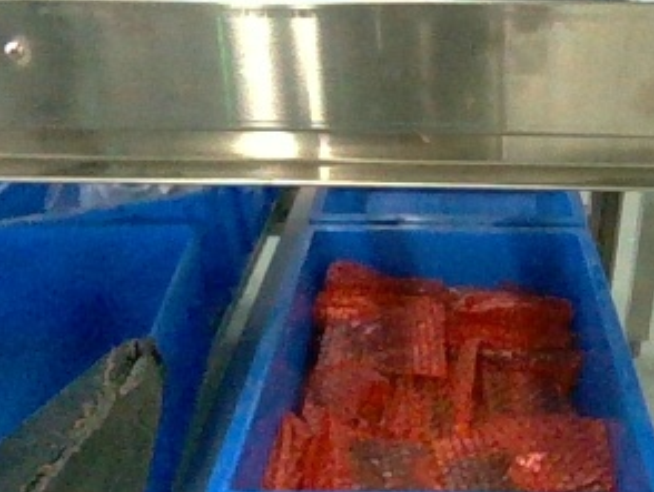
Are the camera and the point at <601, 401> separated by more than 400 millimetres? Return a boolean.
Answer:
true
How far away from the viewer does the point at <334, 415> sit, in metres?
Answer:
0.892 metres
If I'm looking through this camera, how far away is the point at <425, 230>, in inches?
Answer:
43.4 inches
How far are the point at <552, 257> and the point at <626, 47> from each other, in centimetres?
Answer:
70.2 centimetres
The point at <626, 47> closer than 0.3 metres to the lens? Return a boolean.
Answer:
false
